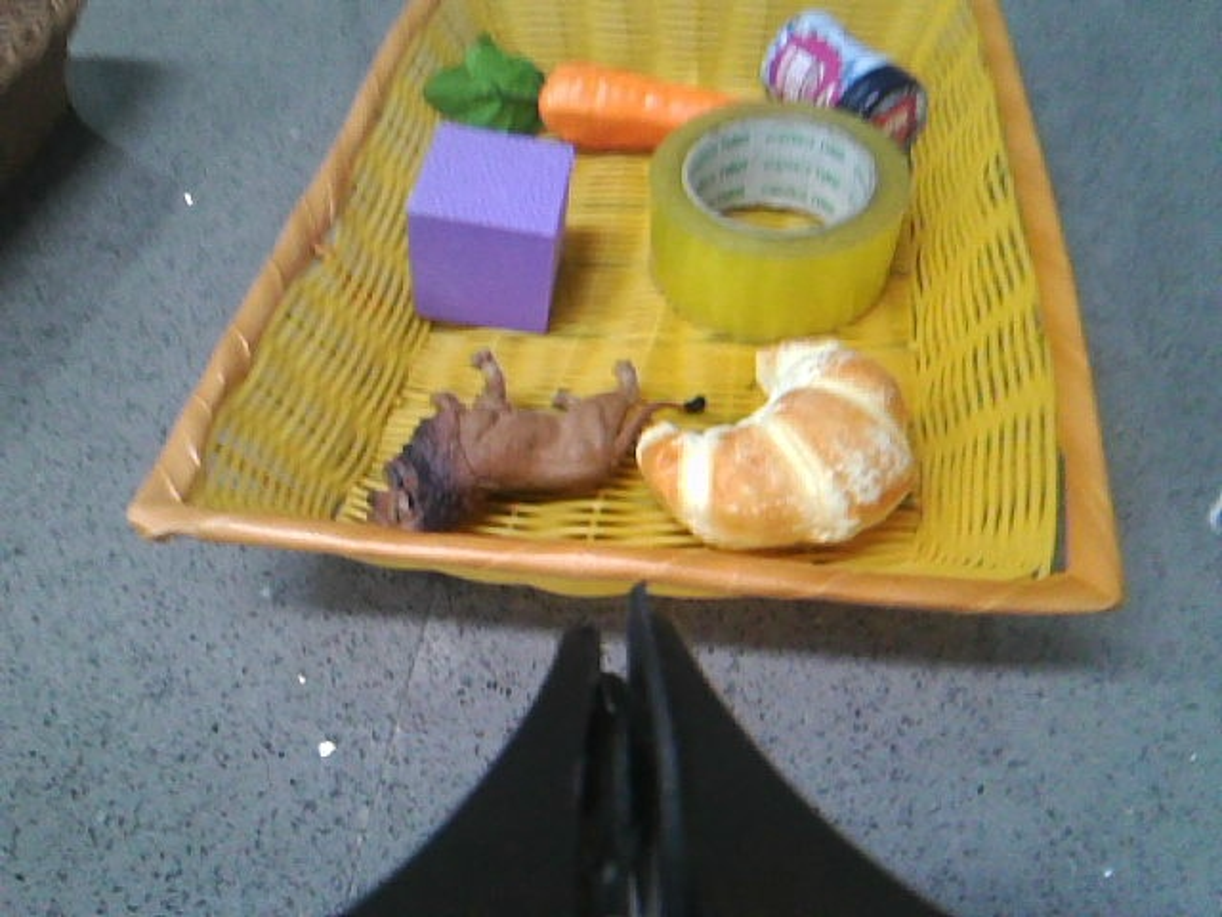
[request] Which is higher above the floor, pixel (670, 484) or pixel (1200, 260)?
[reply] Pixel (670, 484).
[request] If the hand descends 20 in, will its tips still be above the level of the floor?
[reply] No.
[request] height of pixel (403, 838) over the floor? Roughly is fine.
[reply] About 0 in.
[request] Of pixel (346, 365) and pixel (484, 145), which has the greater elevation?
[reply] Pixel (484, 145).
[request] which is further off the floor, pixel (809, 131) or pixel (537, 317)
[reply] Pixel (809, 131).
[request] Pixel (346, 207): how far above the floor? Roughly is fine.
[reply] About 2 in.
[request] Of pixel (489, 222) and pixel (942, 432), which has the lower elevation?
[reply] Pixel (942, 432).
